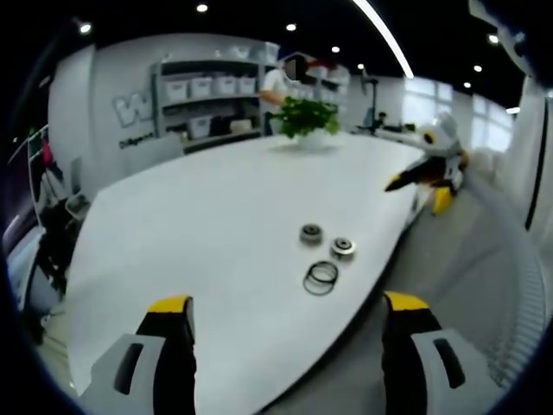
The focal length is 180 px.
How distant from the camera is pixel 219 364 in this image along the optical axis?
0.462 feet

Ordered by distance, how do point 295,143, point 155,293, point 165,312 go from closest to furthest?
point 165,312 → point 155,293 → point 295,143

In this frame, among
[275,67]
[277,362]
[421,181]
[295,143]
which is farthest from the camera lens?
[275,67]

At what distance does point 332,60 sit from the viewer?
3339mm

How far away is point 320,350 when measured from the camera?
0.522ft

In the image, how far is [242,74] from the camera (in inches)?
89.10

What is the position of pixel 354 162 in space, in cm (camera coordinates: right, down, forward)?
(33.3, -23.1, 78.2)

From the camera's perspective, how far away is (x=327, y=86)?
10.892 ft

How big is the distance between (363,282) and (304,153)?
0.768 m

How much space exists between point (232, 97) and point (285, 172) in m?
1.965

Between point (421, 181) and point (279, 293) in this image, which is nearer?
point (279, 293)

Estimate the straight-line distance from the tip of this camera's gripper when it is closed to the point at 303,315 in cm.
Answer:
11.3

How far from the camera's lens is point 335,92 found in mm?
3510

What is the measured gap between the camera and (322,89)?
3216 millimetres

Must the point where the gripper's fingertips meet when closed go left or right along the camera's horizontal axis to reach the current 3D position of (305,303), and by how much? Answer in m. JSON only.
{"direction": "right", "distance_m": 0.026}

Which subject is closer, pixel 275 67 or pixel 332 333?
pixel 332 333

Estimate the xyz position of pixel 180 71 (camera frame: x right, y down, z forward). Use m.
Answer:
(-1.361, -1.869, 1.612)

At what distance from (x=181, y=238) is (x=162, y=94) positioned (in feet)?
6.789

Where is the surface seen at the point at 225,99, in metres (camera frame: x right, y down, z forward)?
(-0.925, -1.803, 2.456)

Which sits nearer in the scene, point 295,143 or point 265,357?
point 265,357

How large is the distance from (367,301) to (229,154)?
0.937 m

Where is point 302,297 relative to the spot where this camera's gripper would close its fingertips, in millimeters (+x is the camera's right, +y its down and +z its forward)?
(23, 55, 109)

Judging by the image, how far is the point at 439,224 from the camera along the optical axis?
236 millimetres

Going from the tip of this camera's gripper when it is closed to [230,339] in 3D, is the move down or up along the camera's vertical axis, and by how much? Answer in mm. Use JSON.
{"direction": "down", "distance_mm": 90}

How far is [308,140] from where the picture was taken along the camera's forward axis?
0.933 m

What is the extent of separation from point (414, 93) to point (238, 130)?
456.8cm

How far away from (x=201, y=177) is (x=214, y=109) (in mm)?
2449
